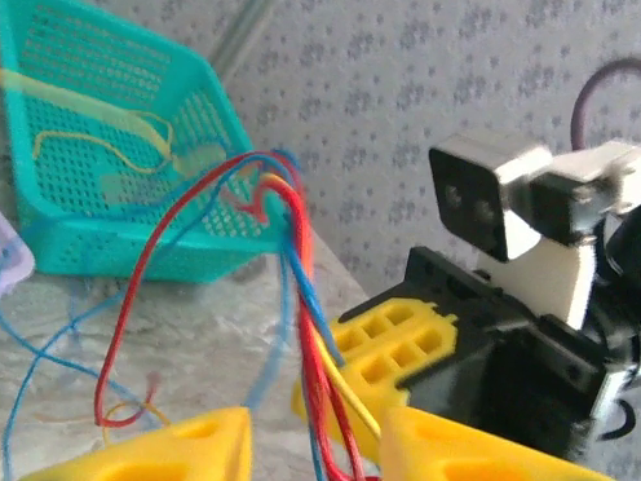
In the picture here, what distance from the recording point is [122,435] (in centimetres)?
38.1

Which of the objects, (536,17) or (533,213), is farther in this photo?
(536,17)

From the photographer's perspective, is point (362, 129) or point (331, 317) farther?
point (362, 129)

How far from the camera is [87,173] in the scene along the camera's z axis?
539mm

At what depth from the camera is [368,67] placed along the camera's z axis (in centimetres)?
78.2

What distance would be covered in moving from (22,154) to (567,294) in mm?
361

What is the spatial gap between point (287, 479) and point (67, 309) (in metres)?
0.242

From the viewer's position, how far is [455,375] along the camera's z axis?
6.98 inches

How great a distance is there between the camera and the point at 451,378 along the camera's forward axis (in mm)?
177

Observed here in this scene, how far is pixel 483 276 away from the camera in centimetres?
22.8

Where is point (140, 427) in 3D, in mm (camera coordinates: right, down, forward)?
(-142, 147, 394)

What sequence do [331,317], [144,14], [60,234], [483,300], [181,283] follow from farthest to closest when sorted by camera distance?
[144,14] → [331,317] → [181,283] → [60,234] → [483,300]

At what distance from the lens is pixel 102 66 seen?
61.4cm

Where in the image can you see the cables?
[301,259]

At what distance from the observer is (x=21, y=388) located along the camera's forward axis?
35.4 cm

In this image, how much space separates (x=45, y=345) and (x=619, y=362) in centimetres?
38.4

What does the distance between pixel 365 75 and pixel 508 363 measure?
663mm

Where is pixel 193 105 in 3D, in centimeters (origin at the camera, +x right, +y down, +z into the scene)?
(-16.7, -17.7, 66.1)
